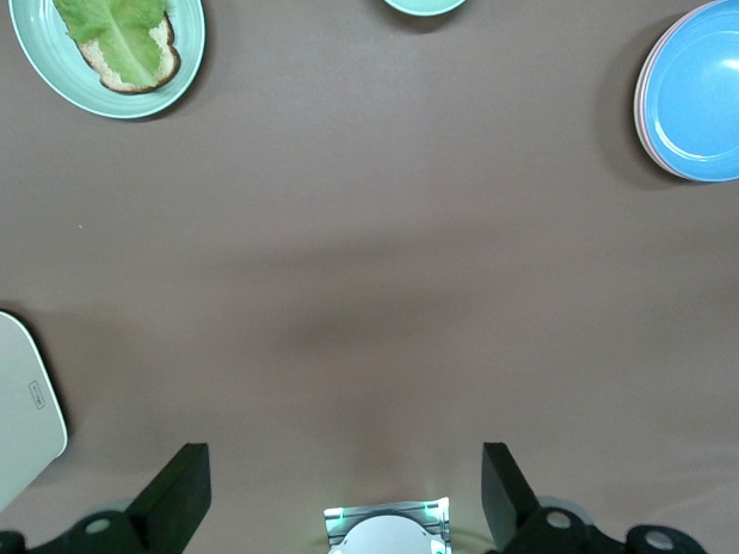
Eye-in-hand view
The point at 377,468 nearer to the lens than the point at 275,219?
1. Yes
2. No
2

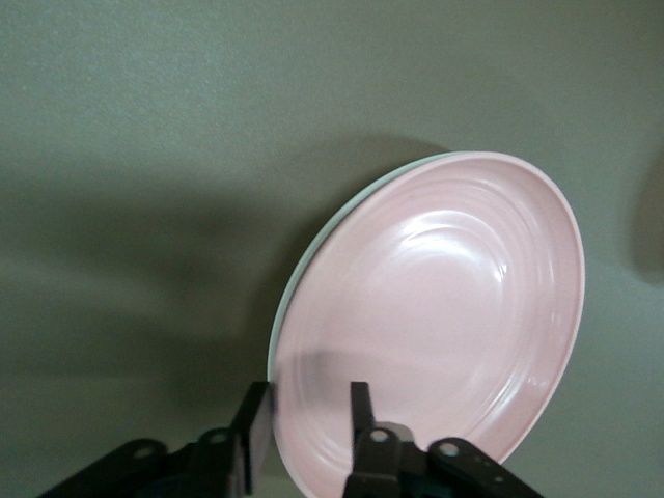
The point at 151,147 nearer to the lens than the point at 628,168?
1. No
2. Yes
2

